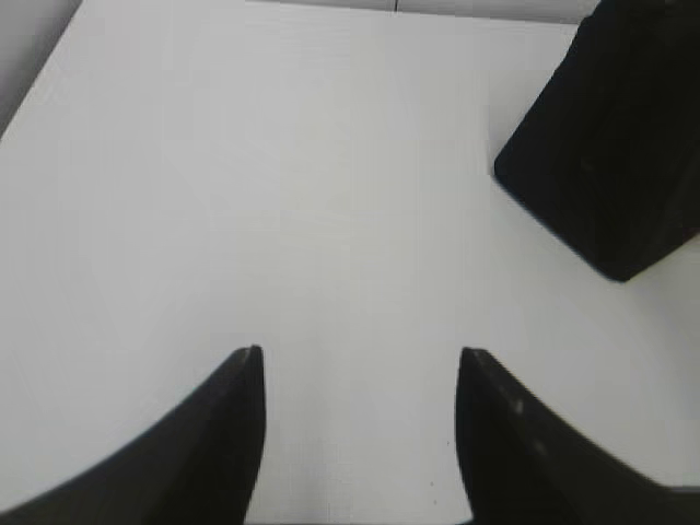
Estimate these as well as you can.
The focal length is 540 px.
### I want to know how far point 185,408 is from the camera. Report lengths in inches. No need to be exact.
Around 4in.

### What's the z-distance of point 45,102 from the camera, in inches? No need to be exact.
Approximately 21in.

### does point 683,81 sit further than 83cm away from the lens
nope

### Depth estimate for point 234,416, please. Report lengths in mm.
About 94mm.

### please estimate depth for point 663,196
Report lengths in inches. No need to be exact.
Around 15in.

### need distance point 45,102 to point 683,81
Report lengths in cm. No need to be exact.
It's about 54cm.

